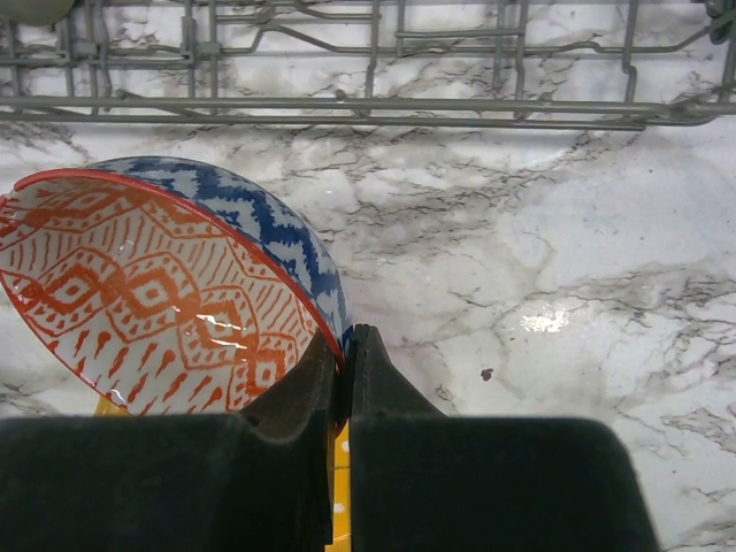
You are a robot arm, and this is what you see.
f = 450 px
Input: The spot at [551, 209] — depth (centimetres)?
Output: 28.2
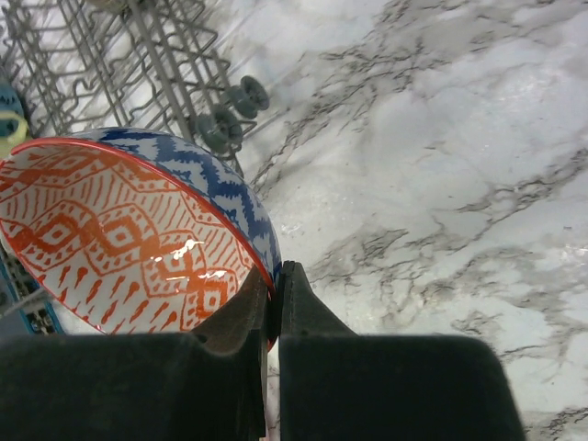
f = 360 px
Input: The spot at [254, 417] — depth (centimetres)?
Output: 6.9
